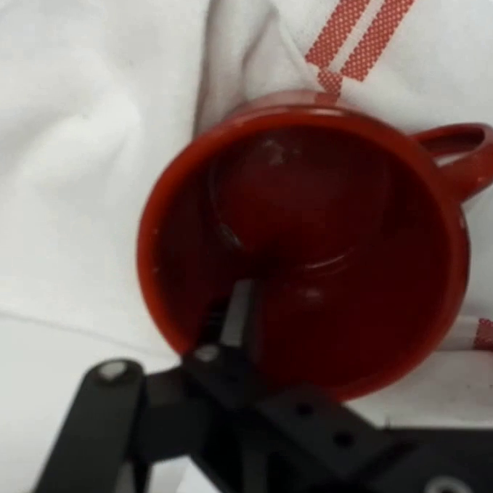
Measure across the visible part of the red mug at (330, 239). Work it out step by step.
Actual size ≈ 9.1 cm
Edge pixels: (154, 185), (467, 281)
Size in pixels = √((467 − 154)² + (281 − 185)²) = 327 px
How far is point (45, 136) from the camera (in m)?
0.20
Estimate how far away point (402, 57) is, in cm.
19.7
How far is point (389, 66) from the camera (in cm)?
19.9
